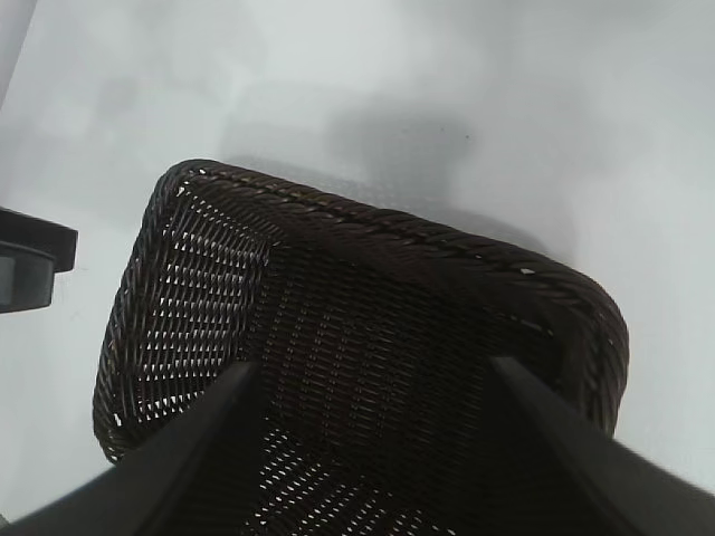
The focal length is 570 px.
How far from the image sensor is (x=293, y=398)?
38.1 cm

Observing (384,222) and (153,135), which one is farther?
(153,135)

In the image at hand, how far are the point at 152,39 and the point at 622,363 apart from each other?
48.1 cm

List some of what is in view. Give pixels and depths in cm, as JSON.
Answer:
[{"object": "pastry", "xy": [373, 365], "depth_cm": 35.7}]

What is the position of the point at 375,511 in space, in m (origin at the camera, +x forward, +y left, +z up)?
(0.327, -0.008, -0.146)

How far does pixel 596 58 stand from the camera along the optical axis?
335 mm

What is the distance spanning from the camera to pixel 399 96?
392 millimetres

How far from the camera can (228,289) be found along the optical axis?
15.83 inches

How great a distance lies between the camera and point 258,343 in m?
0.404

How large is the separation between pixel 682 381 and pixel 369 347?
0.171 meters

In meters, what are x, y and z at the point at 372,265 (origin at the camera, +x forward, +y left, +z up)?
(0.358, -0.007, -0.006)

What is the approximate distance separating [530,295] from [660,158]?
0.124 meters

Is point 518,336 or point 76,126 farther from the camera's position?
point 76,126

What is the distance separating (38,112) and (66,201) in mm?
119

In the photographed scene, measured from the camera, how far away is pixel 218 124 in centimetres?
46.4

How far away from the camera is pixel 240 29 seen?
1.557 ft

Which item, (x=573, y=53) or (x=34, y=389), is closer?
(x=573, y=53)

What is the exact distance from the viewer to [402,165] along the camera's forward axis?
14.91 inches
